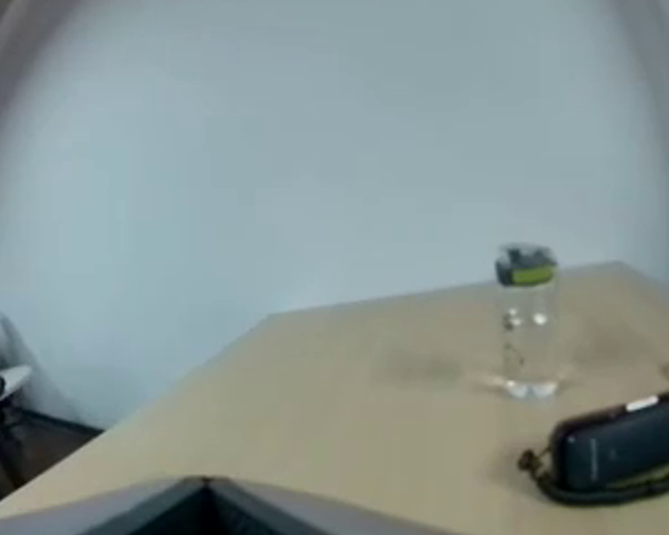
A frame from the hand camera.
Camera-to-surface at (390,99) range? A rough figure will do. Use a full sentence. -> The z-distance from the camera to the surface at (390,99) is 86 cm.
Say the depth of the surface at (305,372). A rough figure will do. Use a full sentence. -> The z-distance from the camera to the surface at (305,372) is 57 cm.
Is the surface at (32,404) nearer to the camera than the surface at (195,34), or the other way round? Use a full sentence. -> Of the surface at (195,34) and the surface at (32,404), the camera is closer to the surface at (195,34).
Camera distance of the surface at (479,457)? A rough figure will do. Tell me briefly. -> The surface at (479,457) is at a depth of 30 cm.
